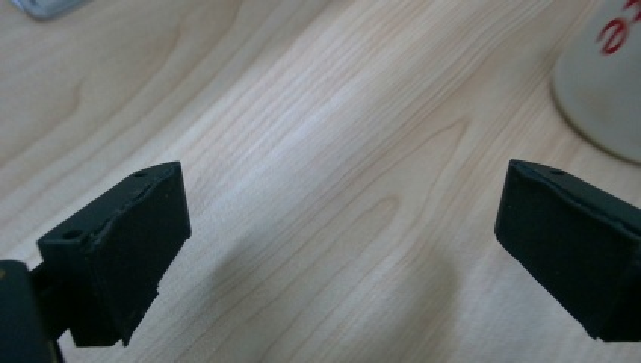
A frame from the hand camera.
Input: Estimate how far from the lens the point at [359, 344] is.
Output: Its depth is about 10.1 cm.
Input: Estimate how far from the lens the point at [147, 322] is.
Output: Its depth is about 10.2 cm.
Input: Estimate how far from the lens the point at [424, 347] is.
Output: Its depth is about 10.2 cm.
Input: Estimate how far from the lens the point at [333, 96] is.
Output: Its depth is about 14.3 cm.
